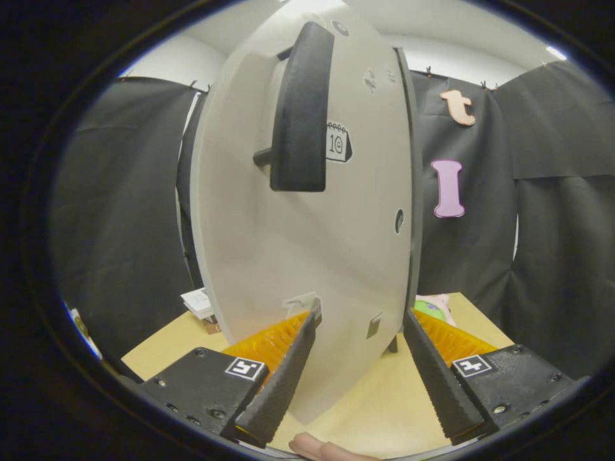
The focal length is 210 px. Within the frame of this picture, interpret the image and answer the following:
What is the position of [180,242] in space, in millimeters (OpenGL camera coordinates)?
(-700, -71, -955)

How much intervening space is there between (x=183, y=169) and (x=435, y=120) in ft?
4.341

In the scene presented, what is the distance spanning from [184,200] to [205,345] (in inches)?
31.35

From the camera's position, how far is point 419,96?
0.730 metres

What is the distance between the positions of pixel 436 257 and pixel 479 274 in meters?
0.313

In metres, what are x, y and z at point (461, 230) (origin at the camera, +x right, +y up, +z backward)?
(0.750, 0.001, -0.812)

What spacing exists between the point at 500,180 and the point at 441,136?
41.8cm

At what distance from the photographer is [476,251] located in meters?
0.798

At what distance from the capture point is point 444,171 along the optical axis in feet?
2.573

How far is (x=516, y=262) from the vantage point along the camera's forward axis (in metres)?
0.669

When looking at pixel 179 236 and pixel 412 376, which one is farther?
pixel 179 236

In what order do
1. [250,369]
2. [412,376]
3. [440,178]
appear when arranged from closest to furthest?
1. [250,369]
2. [412,376]
3. [440,178]

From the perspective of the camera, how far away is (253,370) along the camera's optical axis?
0.070 meters

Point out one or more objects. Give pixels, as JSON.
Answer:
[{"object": "flat white shoe cabinet door", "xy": [295, 256]}]

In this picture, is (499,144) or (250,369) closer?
(250,369)

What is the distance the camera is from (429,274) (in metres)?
0.905

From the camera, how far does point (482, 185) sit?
726 mm

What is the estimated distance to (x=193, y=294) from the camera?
0.640 meters
